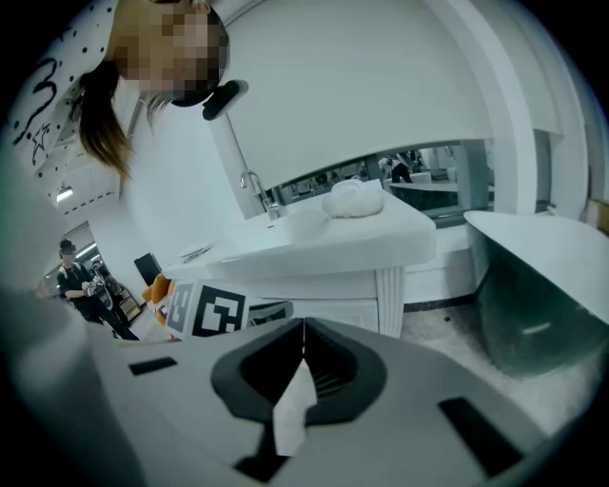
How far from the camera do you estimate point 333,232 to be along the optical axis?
297mm

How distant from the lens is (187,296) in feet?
0.37

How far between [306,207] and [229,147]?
70.1 centimetres

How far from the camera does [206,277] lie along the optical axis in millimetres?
343

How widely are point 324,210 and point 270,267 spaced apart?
0.862ft

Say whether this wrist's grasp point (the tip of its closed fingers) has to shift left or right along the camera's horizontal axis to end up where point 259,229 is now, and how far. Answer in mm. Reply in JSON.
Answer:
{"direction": "left", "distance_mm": 238}

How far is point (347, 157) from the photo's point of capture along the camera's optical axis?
0.68 meters

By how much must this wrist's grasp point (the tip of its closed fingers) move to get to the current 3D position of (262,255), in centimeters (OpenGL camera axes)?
(-6.7, 3.5, -12.8)

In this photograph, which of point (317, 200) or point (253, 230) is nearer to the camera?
point (317, 200)

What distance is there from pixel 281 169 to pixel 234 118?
52.3 centimetres

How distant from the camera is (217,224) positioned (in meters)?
0.97

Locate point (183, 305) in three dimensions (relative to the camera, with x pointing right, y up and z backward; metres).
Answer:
(-0.123, -0.062, -0.111)

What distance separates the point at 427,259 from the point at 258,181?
68.7cm

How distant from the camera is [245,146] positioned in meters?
0.81

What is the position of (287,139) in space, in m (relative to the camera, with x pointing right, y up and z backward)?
(-0.106, 0.615, -0.722)

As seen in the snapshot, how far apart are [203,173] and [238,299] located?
1.06m

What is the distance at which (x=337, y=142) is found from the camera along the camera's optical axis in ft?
2.16

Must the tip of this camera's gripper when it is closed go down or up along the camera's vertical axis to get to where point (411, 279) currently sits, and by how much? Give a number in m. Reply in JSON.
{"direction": "down", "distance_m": 0.146}

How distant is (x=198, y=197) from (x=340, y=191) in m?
1.08

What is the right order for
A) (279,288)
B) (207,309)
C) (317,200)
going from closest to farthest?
1. (207,309)
2. (279,288)
3. (317,200)

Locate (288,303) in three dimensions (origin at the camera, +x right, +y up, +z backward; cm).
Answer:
(-3.3, -11.5, -26.5)

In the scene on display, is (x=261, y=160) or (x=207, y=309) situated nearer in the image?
(x=207, y=309)

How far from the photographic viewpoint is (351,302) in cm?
26.4

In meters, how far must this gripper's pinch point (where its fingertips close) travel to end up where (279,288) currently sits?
0.22

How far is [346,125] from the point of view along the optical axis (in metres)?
0.60

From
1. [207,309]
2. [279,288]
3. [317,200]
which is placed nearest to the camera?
[207,309]
